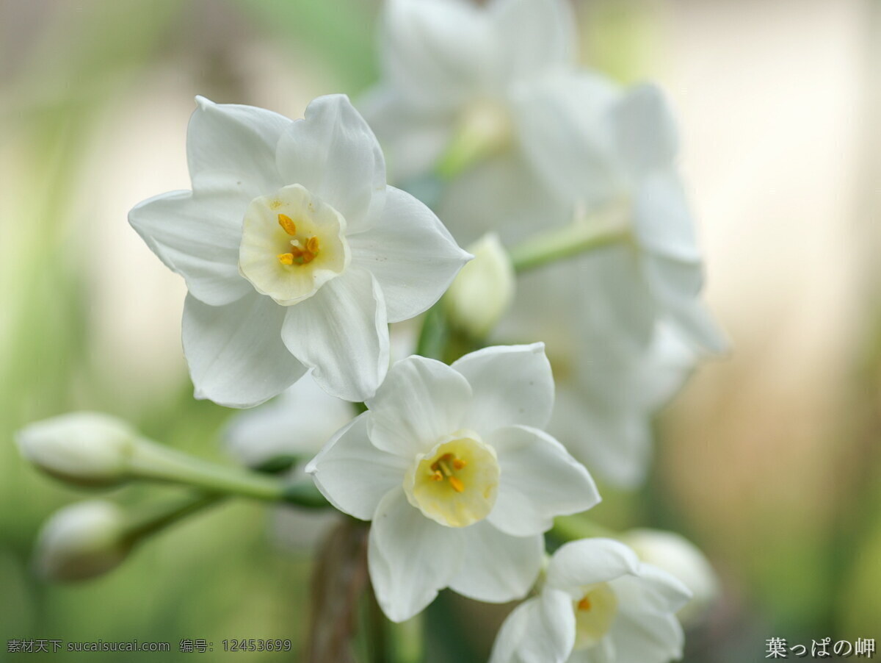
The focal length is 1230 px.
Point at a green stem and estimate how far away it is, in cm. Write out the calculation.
Position in the image: (216, 477)
Opposite edges: (131, 458), (326, 502)
Span in the image = √((326 - 131)² + (502 - 458)²) = 200 px
True span ≈ 2.5 cm
Distance = focal length · true span / span in the image = 1230 · 2.5 / 200 = 15.4 cm
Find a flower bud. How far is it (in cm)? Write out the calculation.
Position in the image: (79, 447)
Opposite edges: (16, 440), (131, 452)
Span in the image = √((131 - 16)² + (452 - 440)²) = 116 px
True span ≈ 1.4 cm
Distance = focal length · true span / span in the image = 1230 · 1.4 / 116 = 14.8 cm
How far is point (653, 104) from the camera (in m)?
0.159
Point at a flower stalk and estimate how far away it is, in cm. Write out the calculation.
Position in the image: (572, 239)
Opposite edges: (511, 262), (626, 219)
Span in the image = √((626 - 511)² + (262 - 219)²) = 123 px
True span ≈ 1.7 cm
Distance = focal length · true span / span in the image = 1230 · 1.7 / 123 = 17.0 cm
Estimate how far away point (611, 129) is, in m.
0.167
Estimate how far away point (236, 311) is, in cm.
13.0
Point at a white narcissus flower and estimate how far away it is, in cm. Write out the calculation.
Position in the image: (294, 251)
Opposite edges: (243, 106), (349, 399)
Span in the image = √((349 - 243)² + (399 - 106)²) = 312 px
True span ≈ 3.2 cm
Distance = focal length · true span / span in the image = 1230 · 3.2 / 312 = 12.6 cm
